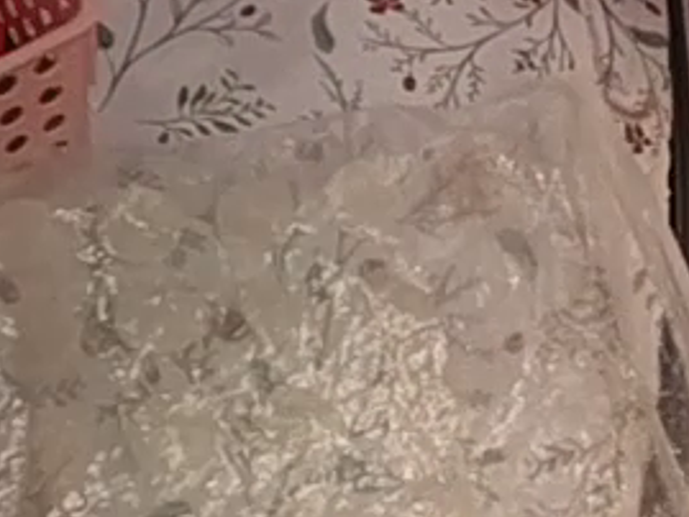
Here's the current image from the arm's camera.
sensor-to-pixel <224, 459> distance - 0.27 m
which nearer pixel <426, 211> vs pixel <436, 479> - pixel <436, 479>
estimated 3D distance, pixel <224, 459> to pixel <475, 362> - 0.10 m
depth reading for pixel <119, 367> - 0.28 m
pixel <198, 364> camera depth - 0.29 m
